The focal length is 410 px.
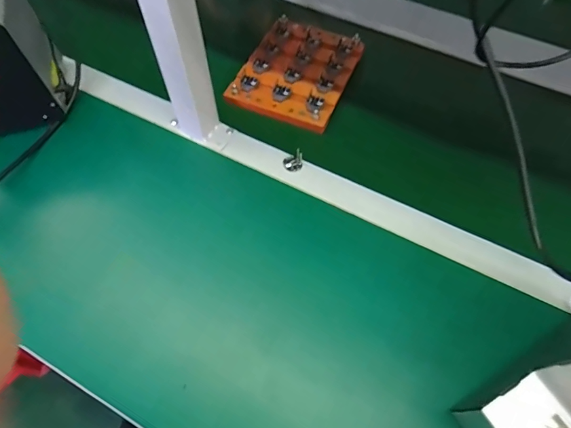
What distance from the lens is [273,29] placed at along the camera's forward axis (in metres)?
0.62

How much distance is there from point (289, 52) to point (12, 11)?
342 mm

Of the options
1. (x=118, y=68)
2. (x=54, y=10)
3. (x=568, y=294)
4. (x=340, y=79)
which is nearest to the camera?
(x=568, y=294)

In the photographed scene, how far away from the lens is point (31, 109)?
1.611 feet

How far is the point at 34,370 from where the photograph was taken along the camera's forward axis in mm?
988

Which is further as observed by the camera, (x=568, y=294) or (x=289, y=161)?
(x=289, y=161)

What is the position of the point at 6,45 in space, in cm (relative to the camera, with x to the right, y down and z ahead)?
(-29.0, -17.5, 42.2)

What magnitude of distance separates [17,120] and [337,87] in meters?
0.41

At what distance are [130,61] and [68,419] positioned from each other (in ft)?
2.80

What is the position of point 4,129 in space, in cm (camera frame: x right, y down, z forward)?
(-33.0, -9.9, 47.7)

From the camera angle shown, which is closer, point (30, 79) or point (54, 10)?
point (30, 79)

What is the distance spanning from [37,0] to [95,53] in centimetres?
17.2

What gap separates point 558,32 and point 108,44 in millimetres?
861

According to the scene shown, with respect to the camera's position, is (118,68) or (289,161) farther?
(118,68)

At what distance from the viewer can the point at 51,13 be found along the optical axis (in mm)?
680

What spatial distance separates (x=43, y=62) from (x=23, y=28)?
0.134 ft

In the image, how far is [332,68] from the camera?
1.941 feet

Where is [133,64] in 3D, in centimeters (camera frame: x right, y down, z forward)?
(-34.1, -33.5, 91.4)

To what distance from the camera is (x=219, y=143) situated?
1.737ft

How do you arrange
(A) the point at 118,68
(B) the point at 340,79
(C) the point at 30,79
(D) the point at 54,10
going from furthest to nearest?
(A) the point at 118,68, (D) the point at 54,10, (B) the point at 340,79, (C) the point at 30,79

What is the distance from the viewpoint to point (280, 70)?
584 mm

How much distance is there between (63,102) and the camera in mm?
536

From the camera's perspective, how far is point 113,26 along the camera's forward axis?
2.670 ft
